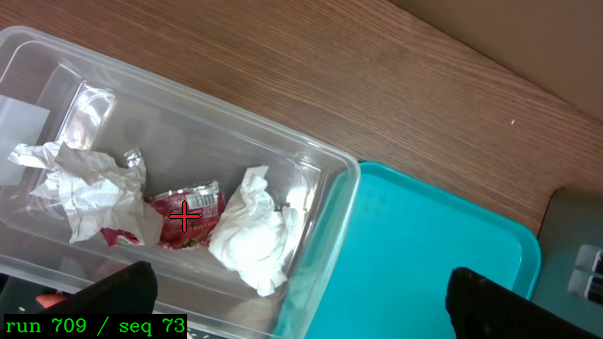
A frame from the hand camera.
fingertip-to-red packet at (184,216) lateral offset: left: 0.130 meters
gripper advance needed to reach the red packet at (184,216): 0.208 meters
